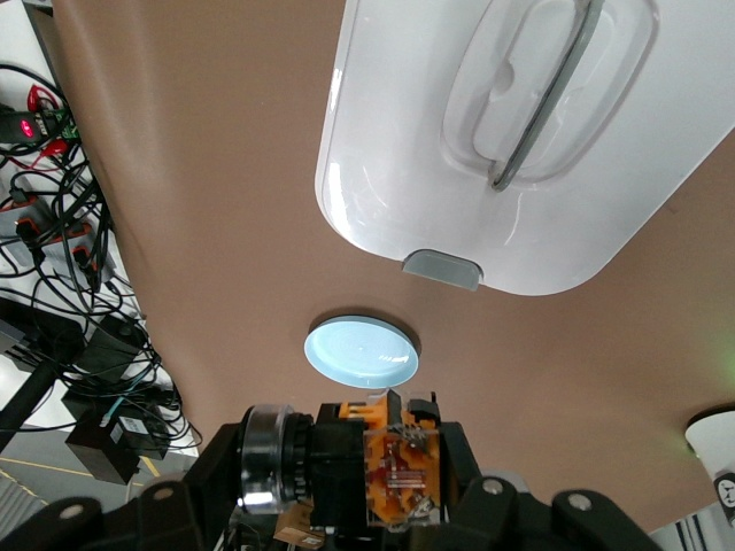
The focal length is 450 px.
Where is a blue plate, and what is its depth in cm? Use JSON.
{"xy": [363, 352], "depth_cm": 71.3}
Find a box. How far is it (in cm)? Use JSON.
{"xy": [294, 530], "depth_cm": 21.9}
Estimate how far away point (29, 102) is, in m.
0.505
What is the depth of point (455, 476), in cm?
12.0
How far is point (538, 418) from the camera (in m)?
0.782
